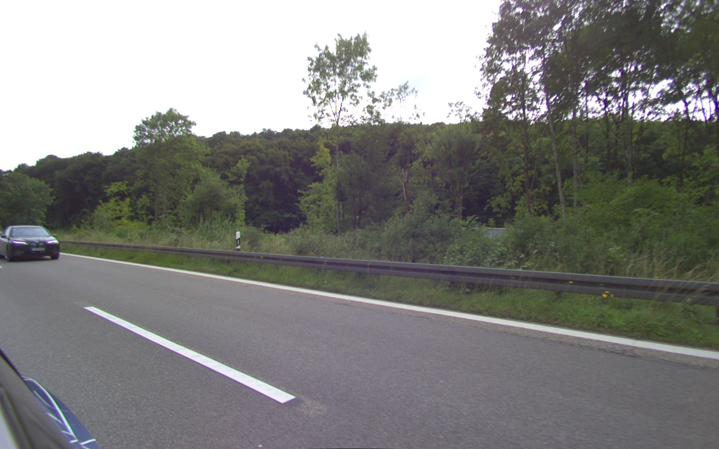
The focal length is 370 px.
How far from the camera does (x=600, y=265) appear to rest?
749 centimetres

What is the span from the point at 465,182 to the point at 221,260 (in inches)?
750

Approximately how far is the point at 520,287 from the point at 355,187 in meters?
21.9

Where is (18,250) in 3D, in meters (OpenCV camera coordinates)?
(-17.35, 1.37, 19.33)

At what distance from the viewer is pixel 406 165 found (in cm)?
2634

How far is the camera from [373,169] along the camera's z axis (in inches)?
1126

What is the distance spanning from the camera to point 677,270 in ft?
25.1

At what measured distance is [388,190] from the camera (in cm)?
2636

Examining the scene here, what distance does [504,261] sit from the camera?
8.06 metres

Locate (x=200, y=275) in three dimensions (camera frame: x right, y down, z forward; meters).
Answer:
(-4.97, 1.66, 12.12)

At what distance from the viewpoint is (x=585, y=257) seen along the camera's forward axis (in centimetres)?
874

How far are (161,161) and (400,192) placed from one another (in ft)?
127

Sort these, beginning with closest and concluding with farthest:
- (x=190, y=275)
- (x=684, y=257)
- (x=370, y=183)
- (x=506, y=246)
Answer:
(x=684, y=257)
(x=506, y=246)
(x=190, y=275)
(x=370, y=183)

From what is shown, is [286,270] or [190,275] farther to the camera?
[190,275]

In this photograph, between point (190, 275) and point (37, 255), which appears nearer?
point (190, 275)

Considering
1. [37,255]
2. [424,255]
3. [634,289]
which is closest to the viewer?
[634,289]

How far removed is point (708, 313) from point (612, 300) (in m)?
1.12

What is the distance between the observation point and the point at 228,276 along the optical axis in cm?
1163

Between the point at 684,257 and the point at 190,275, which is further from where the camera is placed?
the point at 190,275

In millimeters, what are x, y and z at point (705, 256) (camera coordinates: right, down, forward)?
(6705, 607, 7126)

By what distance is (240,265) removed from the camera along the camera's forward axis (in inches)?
487

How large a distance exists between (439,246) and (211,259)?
823 cm

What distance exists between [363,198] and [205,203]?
23.8 m
